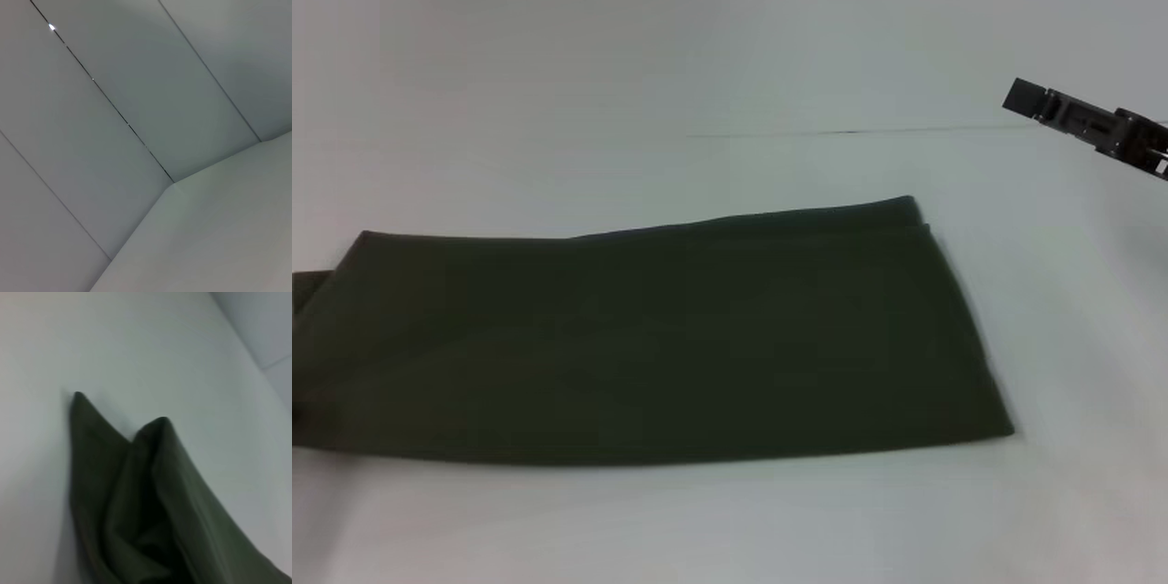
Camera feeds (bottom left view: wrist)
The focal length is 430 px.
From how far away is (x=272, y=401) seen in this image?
105.8cm

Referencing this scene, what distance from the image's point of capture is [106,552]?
25.3cm

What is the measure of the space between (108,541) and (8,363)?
0.402 ft

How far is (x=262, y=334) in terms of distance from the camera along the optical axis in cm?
106.7

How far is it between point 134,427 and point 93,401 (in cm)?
5.5

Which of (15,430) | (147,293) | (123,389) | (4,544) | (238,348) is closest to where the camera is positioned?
(4,544)

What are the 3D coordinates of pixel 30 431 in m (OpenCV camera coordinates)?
(-0.067, -0.004, 0.245)

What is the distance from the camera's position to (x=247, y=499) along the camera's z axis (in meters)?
0.543

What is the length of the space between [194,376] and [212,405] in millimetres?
47

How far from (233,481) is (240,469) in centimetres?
5.3

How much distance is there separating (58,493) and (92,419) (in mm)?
77

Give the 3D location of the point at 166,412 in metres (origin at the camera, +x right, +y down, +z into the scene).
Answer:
(0.021, -0.026, 0.442)

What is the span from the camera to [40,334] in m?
0.302

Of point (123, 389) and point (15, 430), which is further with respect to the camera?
point (123, 389)

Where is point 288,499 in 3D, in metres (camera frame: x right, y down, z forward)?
(0.237, 0.102, 0.737)

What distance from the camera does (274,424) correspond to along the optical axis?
94.7cm

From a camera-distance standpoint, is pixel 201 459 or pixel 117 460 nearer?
pixel 117 460

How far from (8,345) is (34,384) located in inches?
1.12

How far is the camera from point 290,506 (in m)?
0.728

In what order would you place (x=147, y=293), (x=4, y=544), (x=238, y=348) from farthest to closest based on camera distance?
1. (x=238, y=348)
2. (x=147, y=293)
3. (x=4, y=544)

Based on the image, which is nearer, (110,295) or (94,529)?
(94,529)

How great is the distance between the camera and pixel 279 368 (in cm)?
113.0

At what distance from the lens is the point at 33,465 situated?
9.23 inches
